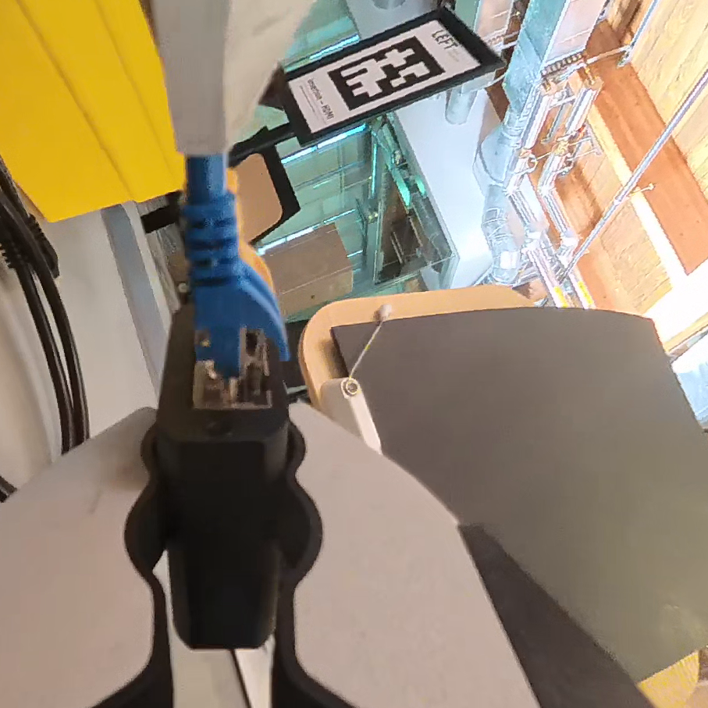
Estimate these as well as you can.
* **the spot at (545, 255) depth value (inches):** 215.7
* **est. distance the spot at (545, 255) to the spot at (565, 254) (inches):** 5.9
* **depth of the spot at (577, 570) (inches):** 18.4
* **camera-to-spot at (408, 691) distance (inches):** 2.6
